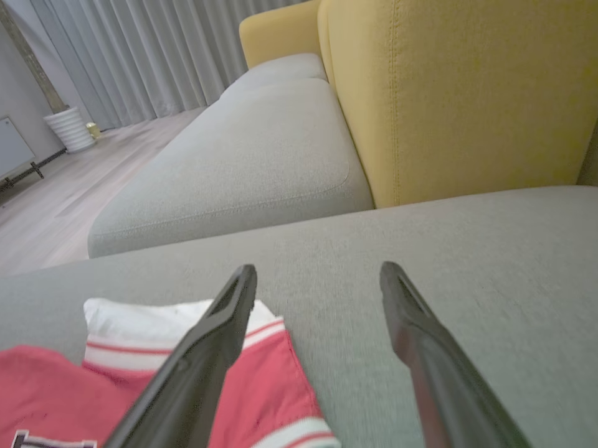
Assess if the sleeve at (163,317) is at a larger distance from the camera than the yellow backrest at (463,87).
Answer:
No.
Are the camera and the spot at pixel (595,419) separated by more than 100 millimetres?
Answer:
Yes.
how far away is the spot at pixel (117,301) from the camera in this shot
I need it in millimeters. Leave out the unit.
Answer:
315
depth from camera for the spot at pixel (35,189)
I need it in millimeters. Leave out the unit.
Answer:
2342
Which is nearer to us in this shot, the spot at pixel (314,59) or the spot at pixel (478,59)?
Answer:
spot at pixel (478,59)
